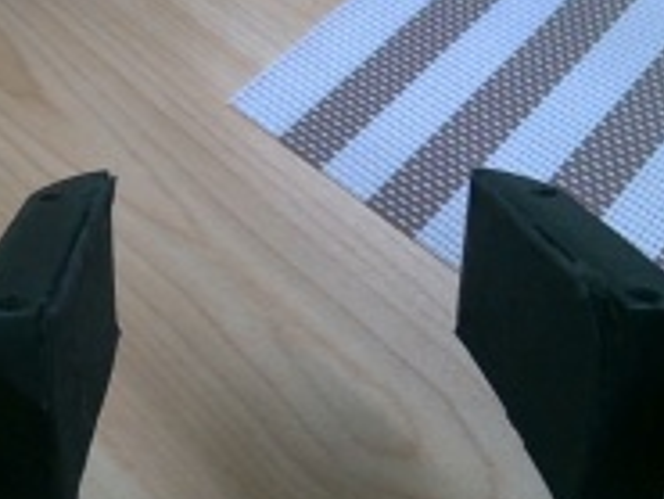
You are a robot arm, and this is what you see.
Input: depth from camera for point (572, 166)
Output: 15.6 centimeters
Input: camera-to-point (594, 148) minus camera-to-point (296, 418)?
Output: 2.6 centimeters
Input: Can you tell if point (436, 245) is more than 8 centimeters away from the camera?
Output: yep
